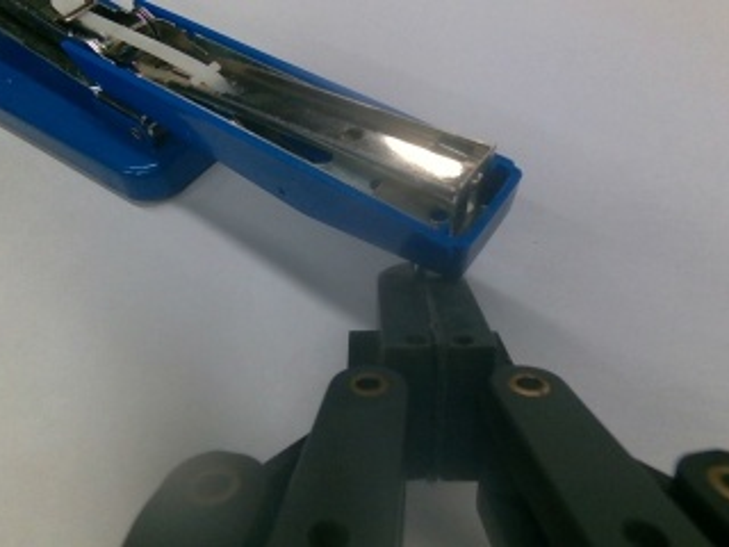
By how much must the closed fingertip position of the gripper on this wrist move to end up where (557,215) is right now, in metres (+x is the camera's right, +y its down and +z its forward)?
(0.042, -0.024, 0.022)

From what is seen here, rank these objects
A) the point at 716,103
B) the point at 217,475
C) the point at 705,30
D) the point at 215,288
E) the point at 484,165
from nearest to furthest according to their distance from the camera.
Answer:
the point at 217,475 < the point at 484,165 < the point at 215,288 < the point at 716,103 < the point at 705,30

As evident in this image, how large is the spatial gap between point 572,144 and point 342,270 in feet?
0.267

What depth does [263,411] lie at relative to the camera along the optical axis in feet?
0.347

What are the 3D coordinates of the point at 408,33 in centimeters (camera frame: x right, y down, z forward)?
(1.6, -8.7, 17.7)

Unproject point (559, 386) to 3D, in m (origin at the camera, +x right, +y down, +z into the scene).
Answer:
(0.028, 0.016, 0.069)

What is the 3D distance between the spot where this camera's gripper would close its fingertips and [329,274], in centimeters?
2.4

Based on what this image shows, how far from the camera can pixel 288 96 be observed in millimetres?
109

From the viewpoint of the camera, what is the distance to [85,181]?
0.461 ft

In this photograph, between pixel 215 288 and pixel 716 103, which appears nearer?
pixel 215 288

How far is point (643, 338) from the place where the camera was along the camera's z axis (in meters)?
0.114

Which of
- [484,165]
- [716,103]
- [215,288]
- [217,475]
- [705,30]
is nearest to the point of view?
[217,475]

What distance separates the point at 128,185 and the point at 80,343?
43 mm

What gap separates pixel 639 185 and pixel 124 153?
0.142 metres

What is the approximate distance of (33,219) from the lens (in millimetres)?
133

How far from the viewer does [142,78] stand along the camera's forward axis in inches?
4.58

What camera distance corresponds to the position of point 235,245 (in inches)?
5.05

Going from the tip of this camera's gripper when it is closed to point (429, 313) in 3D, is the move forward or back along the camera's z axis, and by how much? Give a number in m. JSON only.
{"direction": "back", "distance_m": 0.028}

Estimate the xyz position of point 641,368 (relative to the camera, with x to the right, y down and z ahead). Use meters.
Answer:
(0.063, 0.021, 0.110)

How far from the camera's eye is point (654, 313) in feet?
0.386

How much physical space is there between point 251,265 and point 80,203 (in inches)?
2.09

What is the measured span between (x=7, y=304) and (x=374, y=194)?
0.094 meters

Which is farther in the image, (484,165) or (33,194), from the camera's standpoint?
(33,194)

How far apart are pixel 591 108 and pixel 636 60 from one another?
3.3 cm

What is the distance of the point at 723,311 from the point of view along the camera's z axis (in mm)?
118

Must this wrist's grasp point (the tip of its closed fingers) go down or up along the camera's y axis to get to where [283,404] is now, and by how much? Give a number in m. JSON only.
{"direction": "down", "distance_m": 0.020}
